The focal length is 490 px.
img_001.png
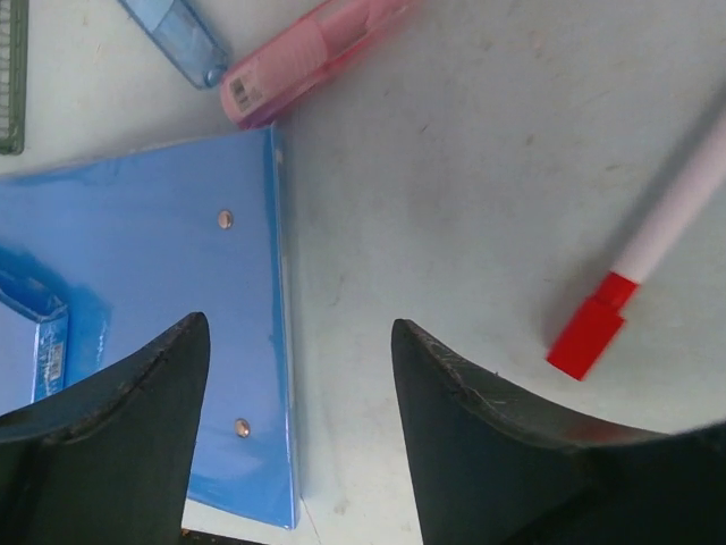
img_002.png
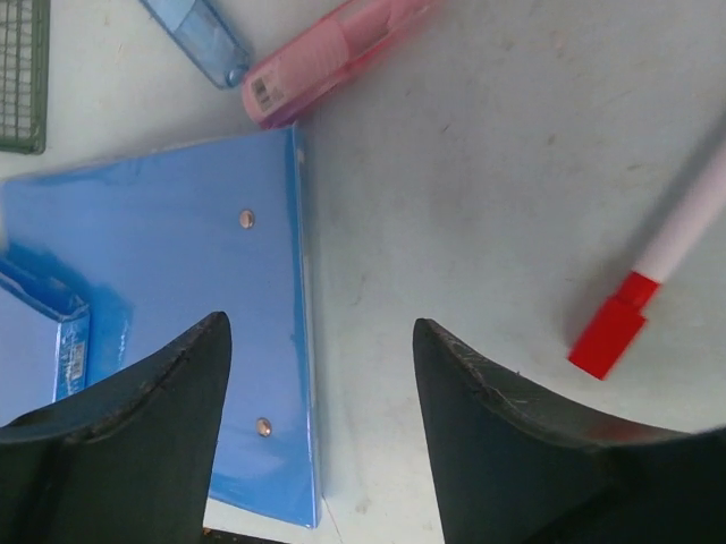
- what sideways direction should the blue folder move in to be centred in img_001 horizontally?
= right
